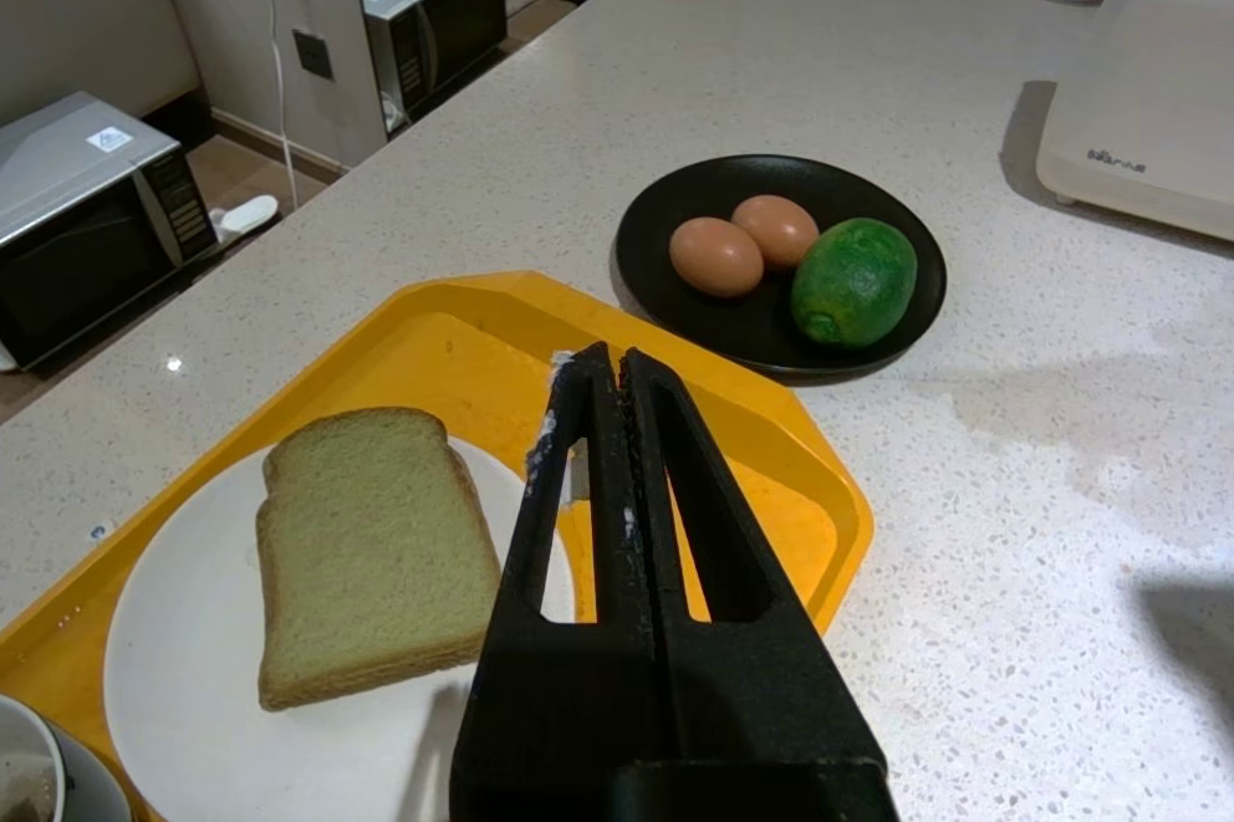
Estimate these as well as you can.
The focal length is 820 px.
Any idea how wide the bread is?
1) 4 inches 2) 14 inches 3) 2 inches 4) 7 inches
1)
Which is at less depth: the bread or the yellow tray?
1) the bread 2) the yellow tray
1)
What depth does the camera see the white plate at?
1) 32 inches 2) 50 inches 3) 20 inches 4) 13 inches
4)
